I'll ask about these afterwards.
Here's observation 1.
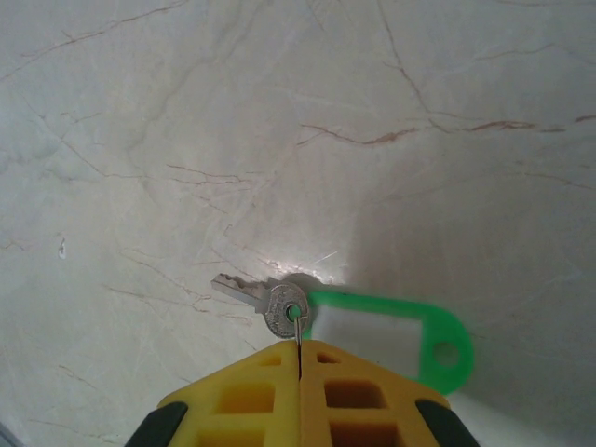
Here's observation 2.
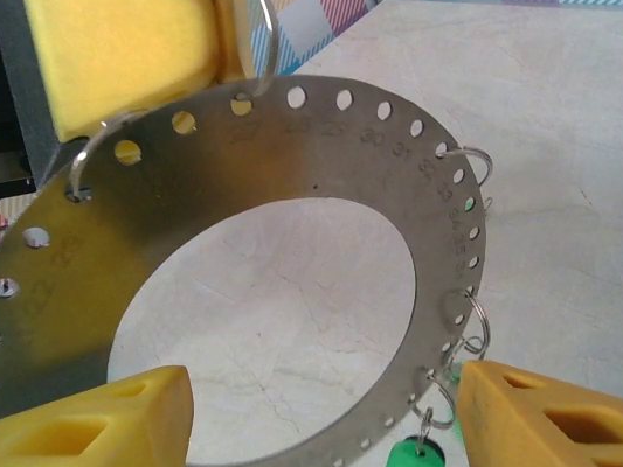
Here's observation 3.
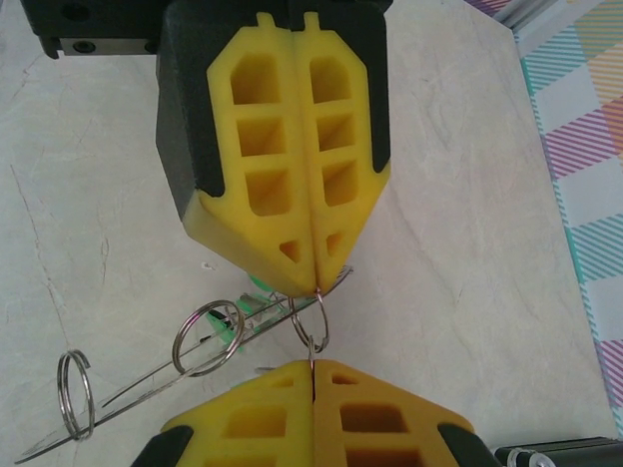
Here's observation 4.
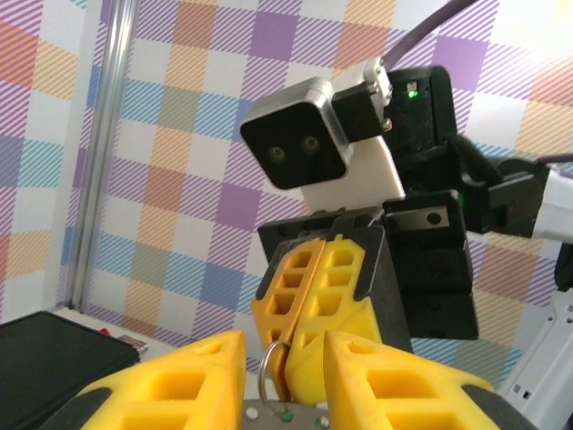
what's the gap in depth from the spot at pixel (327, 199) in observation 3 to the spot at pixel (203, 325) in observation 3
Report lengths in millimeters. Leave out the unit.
181

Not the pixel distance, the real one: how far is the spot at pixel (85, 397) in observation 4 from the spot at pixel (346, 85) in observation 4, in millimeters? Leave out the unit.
139

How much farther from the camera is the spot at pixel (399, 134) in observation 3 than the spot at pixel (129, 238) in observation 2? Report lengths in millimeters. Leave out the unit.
372

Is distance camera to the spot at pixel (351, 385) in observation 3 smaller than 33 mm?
No.

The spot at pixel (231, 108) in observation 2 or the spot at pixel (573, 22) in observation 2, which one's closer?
spot at pixel (231, 108) in observation 2

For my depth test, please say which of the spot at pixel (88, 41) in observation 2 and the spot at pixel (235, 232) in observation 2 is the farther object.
spot at pixel (235, 232) in observation 2

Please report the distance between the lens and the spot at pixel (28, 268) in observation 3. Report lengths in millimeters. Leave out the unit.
242

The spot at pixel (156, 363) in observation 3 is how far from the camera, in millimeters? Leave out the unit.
262

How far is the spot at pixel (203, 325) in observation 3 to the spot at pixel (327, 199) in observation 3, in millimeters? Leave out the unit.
213

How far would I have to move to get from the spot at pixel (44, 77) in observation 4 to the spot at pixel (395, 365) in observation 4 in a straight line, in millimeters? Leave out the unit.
781

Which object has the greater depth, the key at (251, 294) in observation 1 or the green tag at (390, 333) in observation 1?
key

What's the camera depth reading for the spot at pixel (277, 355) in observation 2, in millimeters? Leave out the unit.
402

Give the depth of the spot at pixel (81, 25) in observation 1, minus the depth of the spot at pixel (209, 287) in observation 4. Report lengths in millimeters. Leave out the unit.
-644

